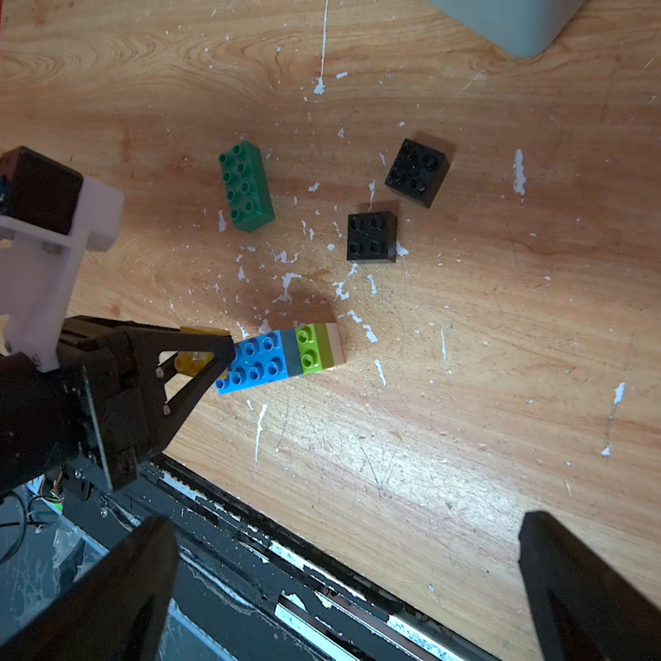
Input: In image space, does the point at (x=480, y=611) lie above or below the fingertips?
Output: below
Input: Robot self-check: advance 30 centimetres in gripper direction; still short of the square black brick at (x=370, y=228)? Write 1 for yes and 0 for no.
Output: 0
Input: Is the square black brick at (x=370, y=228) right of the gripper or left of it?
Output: right
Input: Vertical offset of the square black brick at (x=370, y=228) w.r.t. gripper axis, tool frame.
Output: 2.6 centimetres up
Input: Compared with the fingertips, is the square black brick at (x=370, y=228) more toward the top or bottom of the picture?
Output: top
